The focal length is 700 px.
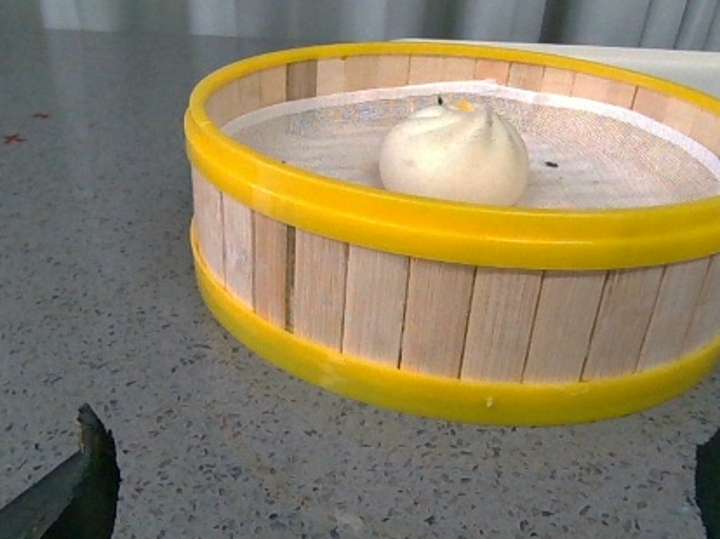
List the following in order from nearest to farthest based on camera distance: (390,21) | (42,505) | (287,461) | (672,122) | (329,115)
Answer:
(42,505), (287,461), (672,122), (329,115), (390,21)

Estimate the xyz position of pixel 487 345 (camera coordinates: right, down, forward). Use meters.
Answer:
(0.035, 0.021, 0.191)

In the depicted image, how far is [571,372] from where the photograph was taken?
197mm

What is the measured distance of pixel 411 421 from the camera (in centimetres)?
20.3

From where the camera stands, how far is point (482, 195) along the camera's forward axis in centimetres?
25.6

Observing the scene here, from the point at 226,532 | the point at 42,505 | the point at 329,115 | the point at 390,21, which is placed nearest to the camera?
the point at 42,505

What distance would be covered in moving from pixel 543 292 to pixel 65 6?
0.66 m

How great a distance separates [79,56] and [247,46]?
160 mm

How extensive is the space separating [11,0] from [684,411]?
73.9 cm

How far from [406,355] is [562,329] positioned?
0.04m

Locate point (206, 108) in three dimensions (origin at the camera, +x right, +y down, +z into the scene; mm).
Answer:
(-55, -57, 249)

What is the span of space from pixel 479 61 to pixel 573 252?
0.705 ft

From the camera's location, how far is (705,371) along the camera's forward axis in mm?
224

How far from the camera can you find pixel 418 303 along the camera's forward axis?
18.8 centimetres

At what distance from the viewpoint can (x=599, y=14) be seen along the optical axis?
2.396 feet

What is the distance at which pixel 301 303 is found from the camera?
0.672 ft

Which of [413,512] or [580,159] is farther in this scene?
[580,159]

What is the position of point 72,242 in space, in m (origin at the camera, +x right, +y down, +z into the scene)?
(-0.122, -0.011, 0.290)

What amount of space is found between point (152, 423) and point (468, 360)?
0.302 feet

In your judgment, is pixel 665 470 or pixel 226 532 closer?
pixel 226 532

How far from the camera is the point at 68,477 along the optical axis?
84 millimetres

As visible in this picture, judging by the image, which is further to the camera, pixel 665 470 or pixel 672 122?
pixel 672 122

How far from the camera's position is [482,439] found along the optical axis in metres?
0.20
